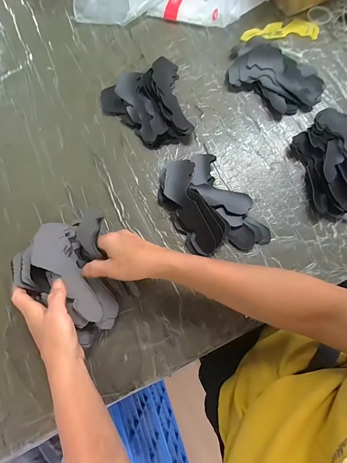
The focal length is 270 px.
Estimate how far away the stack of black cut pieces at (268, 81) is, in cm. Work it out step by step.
Edge pixels: (231, 51), (320, 100)
True size ~ 18.4 cm
Apparent size = sqrt((320 - 231)**2 + (100 - 51)**2) = 102 px
Depth = focal length * true size / apparent size = 270 * 18.4 / 102 = 48.7 cm
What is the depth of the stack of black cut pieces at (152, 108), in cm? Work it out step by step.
Edge pixels: (159, 57), (183, 142)
True size ~ 15.9 cm
Apparent size = sqrt((183 - 159)**2 + (142 - 57)**2) = 88 px
Depth = focal length * true size / apparent size = 270 * 15.9 / 88 = 48.8 cm
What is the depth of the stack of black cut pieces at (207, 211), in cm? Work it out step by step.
Edge pixels: (186, 159), (244, 252)
True size ~ 17.3 cm
Apparent size = sqrt((244 - 186)**2 + (252 - 159)**2) = 110 px
Depth = focal length * true size / apparent size = 270 * 17.3 / 110 = 42.5 cm
